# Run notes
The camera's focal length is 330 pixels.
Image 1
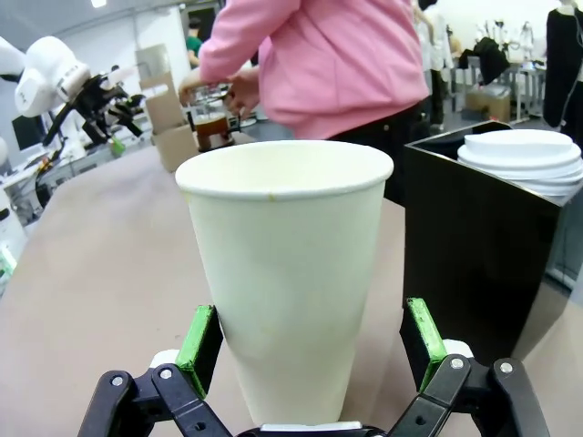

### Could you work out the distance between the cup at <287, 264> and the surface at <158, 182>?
65.0 centimeters.

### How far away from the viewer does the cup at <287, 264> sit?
10.1 centimeters.

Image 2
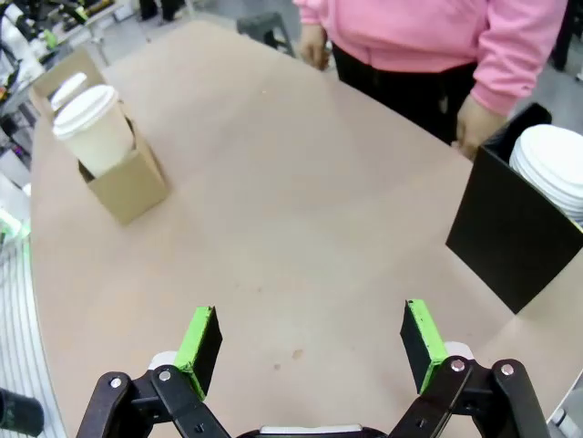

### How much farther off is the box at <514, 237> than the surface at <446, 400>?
14.9 centimeters.

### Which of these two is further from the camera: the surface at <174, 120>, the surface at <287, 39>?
The surface at <287, 39>.

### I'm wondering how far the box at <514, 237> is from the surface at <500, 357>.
11.6 centimeters.

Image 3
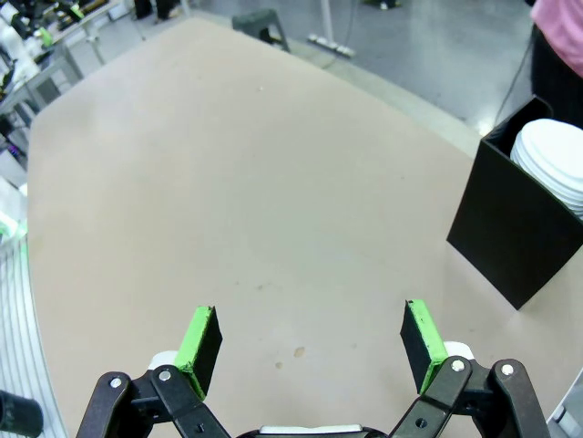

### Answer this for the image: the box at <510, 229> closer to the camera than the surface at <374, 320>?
Yes.

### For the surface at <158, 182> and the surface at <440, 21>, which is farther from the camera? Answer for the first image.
The surface at <440, 21>.

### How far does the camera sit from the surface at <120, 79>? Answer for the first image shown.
57.2 centimeters.

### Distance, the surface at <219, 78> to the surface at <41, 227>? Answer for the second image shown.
44.4 centimeters.

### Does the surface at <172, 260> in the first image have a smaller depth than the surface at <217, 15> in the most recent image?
Yes.

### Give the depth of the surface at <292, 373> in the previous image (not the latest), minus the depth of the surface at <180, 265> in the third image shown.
-8.2 centimeters.

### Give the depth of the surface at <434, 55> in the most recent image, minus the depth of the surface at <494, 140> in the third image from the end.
192.4 centimeters.

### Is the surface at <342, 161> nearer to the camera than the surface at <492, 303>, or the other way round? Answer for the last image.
The surface at <492, 303>.

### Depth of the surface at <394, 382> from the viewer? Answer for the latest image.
25.8 centimeters.

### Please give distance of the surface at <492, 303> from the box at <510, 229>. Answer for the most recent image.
8.9 centimeters.

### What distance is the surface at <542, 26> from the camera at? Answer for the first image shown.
309.7 centimeters.

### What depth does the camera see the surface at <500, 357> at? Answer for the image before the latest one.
24.9 centimeters.

